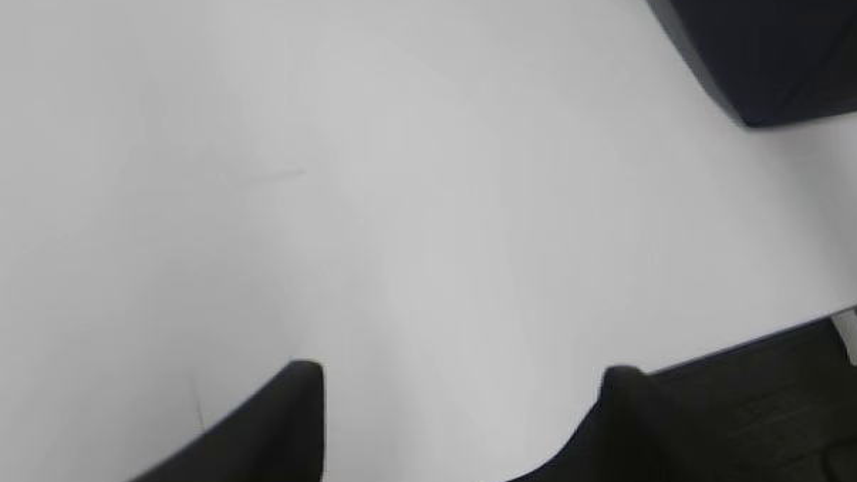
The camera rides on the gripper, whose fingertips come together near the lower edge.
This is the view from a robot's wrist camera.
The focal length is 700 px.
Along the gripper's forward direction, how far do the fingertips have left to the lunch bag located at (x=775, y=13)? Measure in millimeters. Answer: Looks like 303 millimetres.
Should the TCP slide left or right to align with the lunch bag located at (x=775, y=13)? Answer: Right, as far as I can tell.
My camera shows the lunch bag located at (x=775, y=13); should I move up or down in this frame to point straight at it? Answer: Move the hand up.
